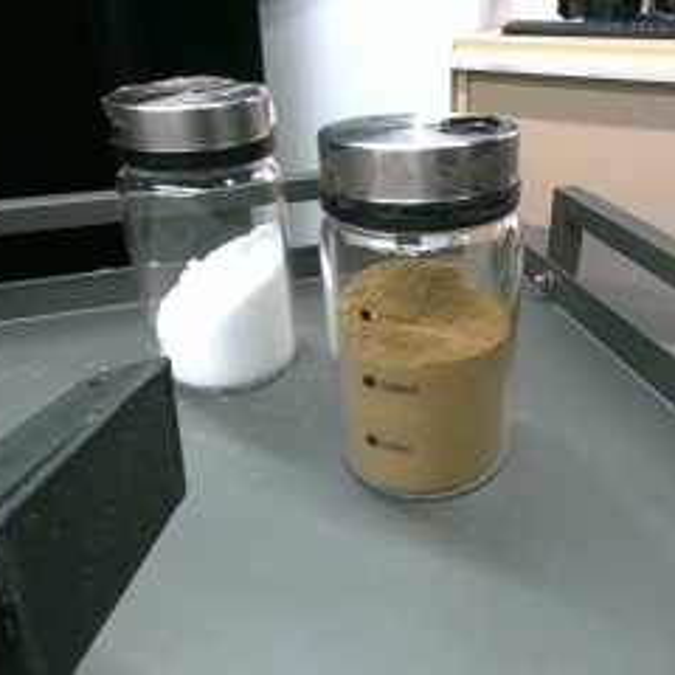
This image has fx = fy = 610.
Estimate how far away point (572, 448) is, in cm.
23.1
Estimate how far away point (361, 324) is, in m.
0.185
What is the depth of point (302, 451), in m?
0.230
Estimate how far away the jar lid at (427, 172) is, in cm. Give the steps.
Physical size ≈ 5.7 cm
Endpoints: (322, 172), (516, 172)
Apparent size = 516 - 322 = 194 px
Depth = focal length × physical size / apparent size = 610 × 5.7 / 194 = 17.9 cm
